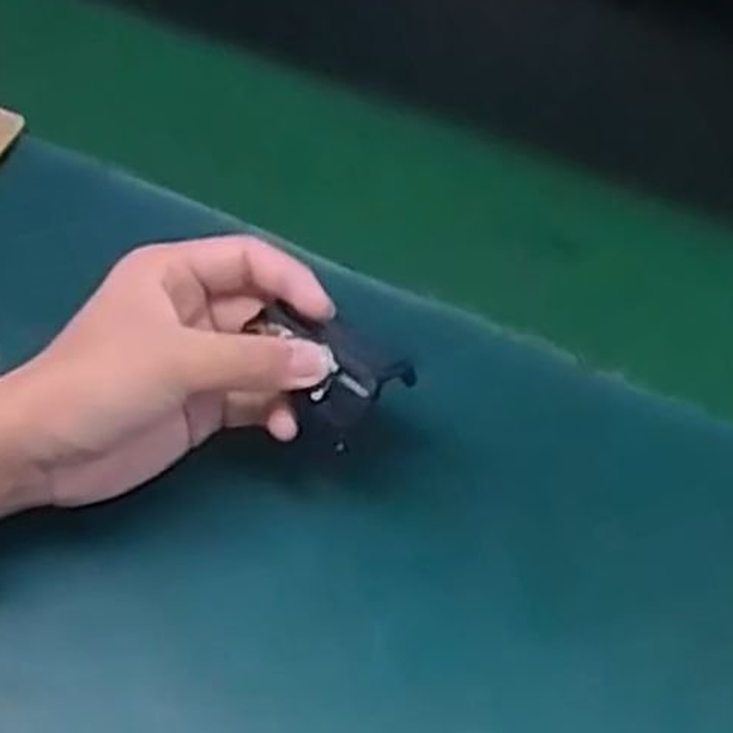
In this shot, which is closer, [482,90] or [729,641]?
[729,641]

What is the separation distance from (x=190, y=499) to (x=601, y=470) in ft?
0.606

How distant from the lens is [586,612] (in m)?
0.486

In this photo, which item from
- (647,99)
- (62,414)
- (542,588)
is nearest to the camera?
(62,414)

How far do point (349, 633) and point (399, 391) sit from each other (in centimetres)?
11.0

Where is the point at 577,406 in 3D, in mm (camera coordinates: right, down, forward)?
(97, 18, 519)

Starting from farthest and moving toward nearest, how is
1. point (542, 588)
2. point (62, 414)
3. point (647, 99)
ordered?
point (647, 99), point (542, 588), point (62, 414)

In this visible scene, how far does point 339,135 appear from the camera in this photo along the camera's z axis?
27.40 inches

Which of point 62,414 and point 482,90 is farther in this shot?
point 482,90

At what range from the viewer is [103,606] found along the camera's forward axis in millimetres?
476

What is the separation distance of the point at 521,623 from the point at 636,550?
62 millimetres

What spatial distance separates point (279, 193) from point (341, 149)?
0.048m

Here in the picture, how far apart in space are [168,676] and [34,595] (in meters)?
0.067

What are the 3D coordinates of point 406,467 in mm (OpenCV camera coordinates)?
(18, 45, 507)

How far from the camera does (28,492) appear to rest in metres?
0.462

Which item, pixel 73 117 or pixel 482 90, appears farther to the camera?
pixel 482 90

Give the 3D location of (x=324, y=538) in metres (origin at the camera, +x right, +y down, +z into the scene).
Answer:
(-0.018, 0.076, 0.493)

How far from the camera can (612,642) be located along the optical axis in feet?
1.570

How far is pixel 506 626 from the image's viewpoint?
48.3cm

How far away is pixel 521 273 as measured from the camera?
2.078 feet

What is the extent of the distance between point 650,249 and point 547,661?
0.266 m

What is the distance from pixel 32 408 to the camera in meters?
0.447

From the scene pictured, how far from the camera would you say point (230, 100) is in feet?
2.271
